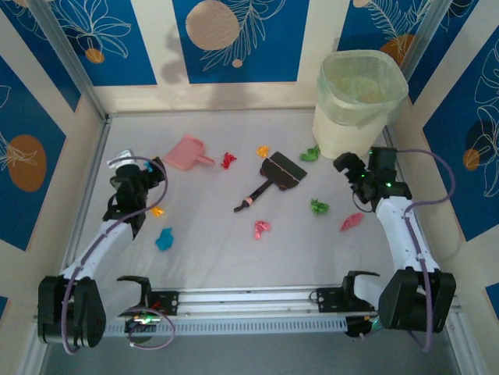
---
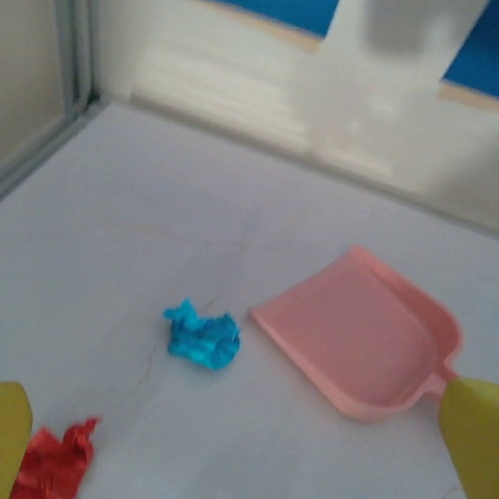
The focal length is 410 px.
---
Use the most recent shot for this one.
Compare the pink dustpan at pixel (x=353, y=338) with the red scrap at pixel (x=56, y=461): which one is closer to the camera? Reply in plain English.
The closer one is the red scrap.

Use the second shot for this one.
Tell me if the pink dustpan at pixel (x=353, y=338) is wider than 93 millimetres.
Yep

